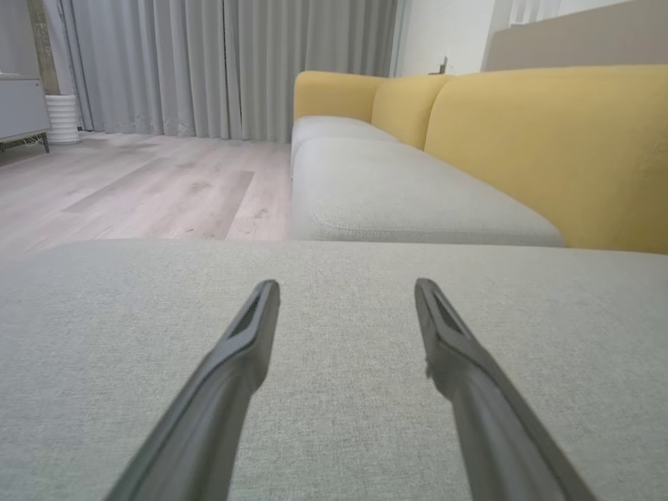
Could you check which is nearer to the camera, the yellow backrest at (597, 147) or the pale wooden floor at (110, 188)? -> the yellow backrest
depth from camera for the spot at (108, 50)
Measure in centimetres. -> 321.6 centimetres
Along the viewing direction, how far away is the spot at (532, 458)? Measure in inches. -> 2.3 inches
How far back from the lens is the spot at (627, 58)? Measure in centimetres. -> 93.6 centimetres
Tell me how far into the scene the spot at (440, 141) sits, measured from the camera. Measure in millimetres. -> 1486 millimetres
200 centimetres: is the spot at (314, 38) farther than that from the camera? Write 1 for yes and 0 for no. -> 1
